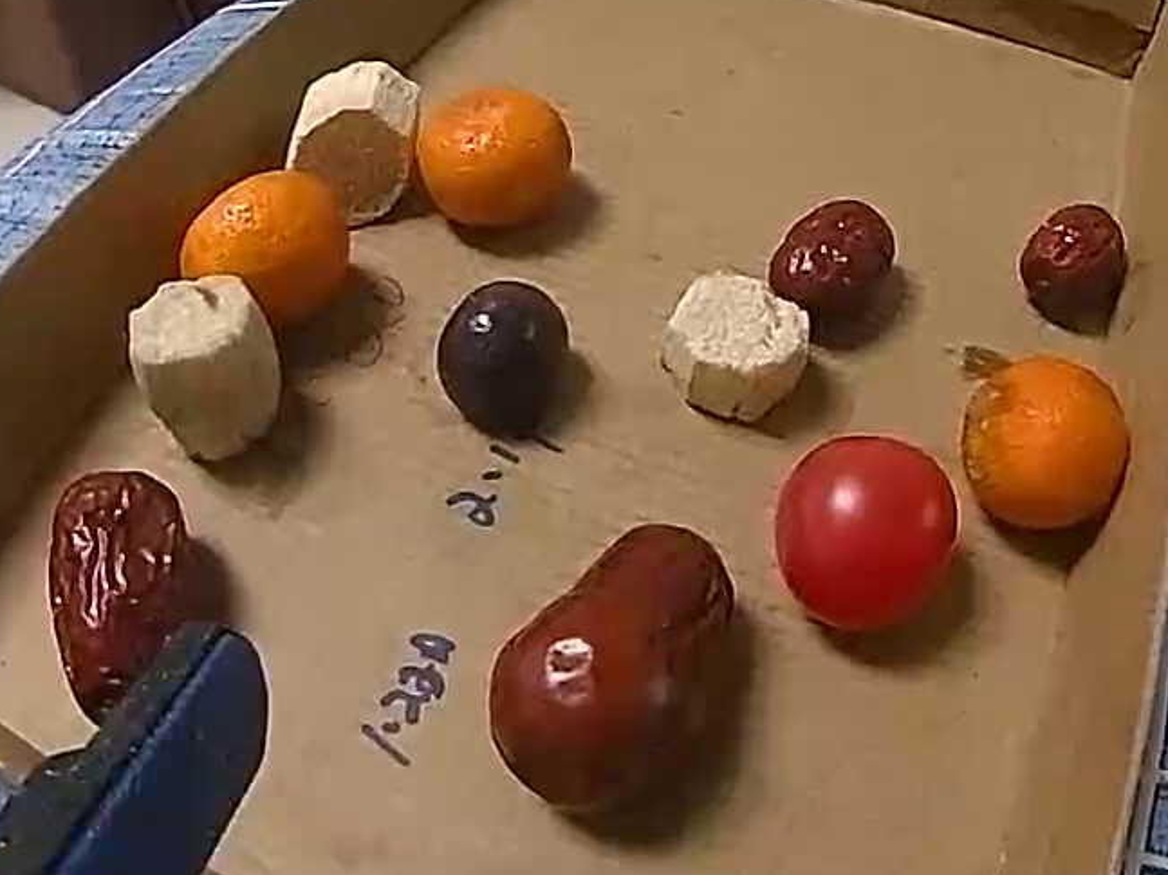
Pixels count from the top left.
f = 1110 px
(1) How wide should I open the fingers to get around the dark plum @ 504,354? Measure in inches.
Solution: 0.9 inches.
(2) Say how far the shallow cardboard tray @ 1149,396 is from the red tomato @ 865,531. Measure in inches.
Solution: 2.5 inches.
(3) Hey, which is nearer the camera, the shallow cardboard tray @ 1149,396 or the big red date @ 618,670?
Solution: The big red date.
